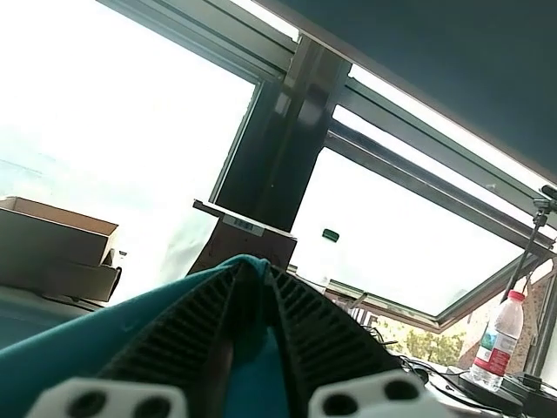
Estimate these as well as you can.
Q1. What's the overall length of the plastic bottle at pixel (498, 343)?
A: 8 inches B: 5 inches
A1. A: 8 inches

